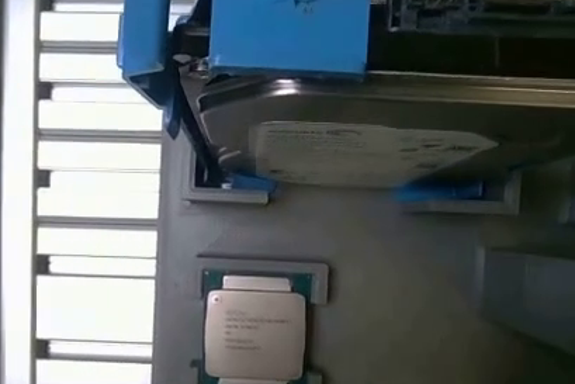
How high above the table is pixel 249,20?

It's 6.2 inches up.

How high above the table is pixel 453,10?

Its height is 5.9 inches.

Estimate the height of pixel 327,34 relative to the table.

Its height is 6.2 inches.

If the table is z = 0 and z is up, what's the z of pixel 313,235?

It's 0.0 inches up.

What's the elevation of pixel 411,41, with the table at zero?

It's 5.9 inches up.

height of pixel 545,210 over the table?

Its height is 0.0 inches.

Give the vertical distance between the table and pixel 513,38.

It's 5.9 inches up.

